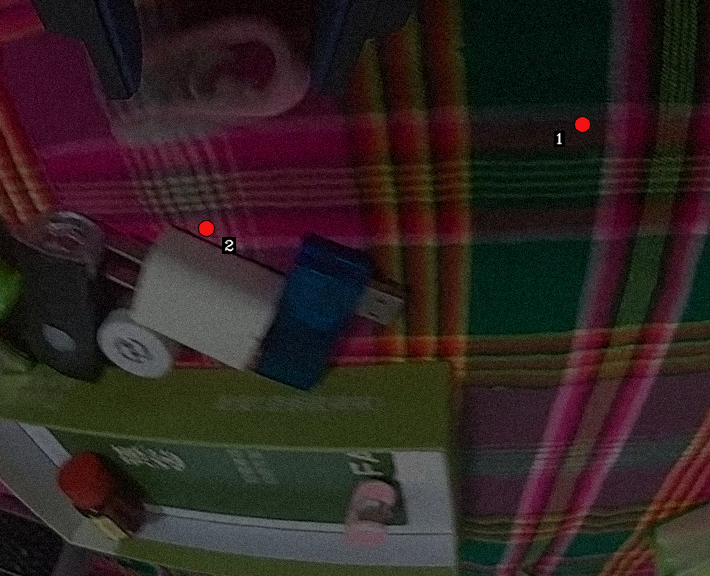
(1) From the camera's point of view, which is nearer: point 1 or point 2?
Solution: point 1
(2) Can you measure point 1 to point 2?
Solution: 11.0 centimetres
